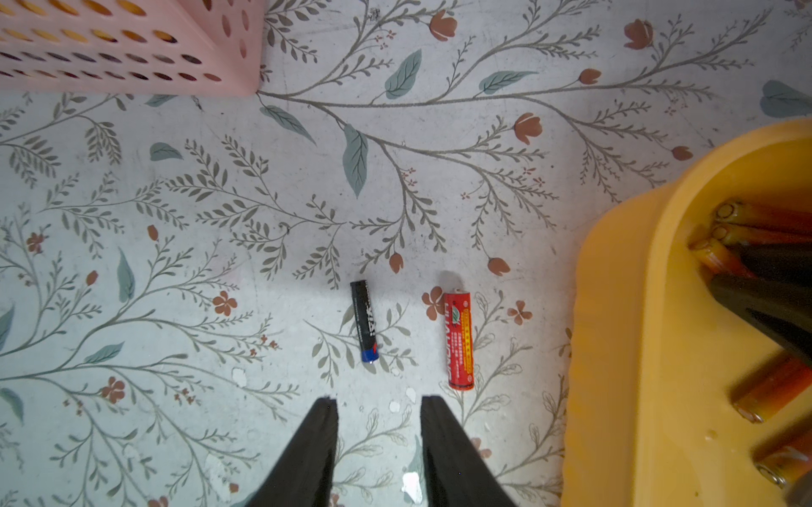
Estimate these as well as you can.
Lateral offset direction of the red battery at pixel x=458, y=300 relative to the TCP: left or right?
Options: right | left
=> right
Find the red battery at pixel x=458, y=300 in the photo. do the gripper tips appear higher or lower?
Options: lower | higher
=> lower
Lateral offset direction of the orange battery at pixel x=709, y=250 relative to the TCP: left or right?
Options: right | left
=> right
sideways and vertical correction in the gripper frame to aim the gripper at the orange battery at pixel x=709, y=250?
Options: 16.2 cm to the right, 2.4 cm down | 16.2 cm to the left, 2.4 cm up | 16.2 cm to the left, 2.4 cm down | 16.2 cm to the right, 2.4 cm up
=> 16.2 cm to the right, 2.4 cm up
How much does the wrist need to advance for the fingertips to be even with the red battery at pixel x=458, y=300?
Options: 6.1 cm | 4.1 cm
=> 6.1 cm
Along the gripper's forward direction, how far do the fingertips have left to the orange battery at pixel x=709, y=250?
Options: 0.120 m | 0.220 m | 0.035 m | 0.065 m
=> 0.065 m
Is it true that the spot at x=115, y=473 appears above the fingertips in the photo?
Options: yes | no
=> no
